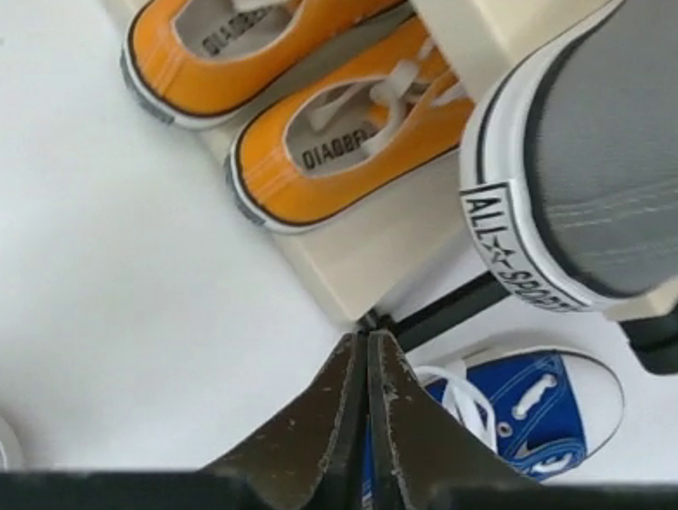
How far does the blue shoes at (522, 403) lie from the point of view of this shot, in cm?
Approx. 40.6 cm.
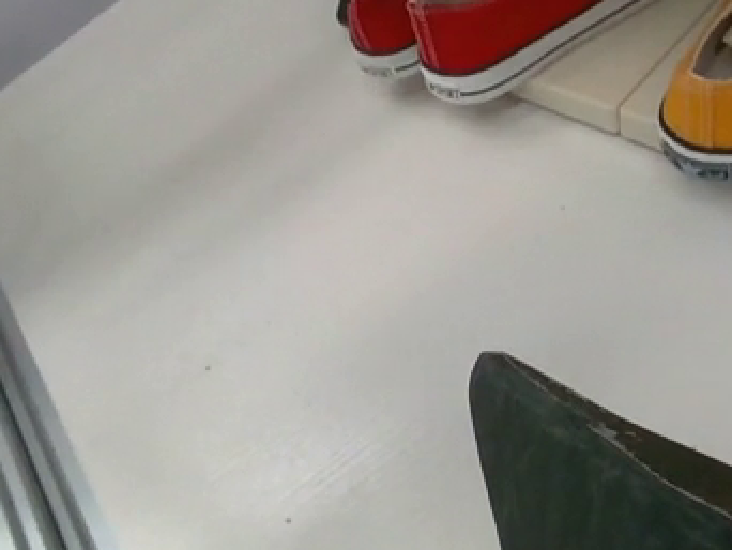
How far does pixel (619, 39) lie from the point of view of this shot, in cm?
Approx. 55.5 cm.
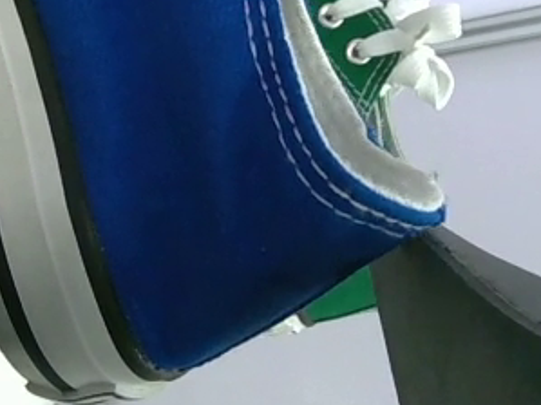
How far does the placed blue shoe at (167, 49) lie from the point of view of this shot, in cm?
Approx. 10.3 cm.
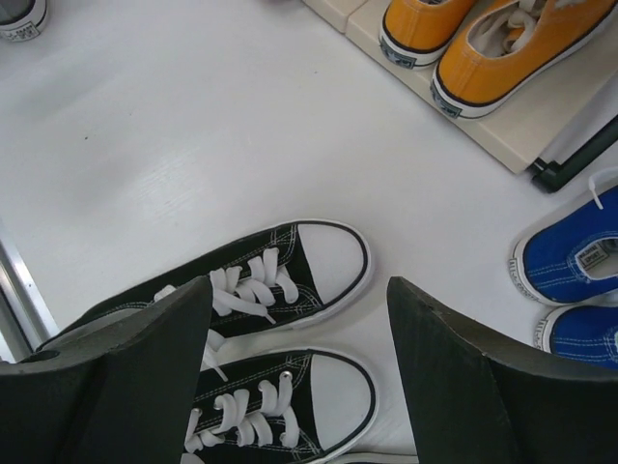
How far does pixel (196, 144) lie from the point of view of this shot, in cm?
Approx. 37.3 cm.
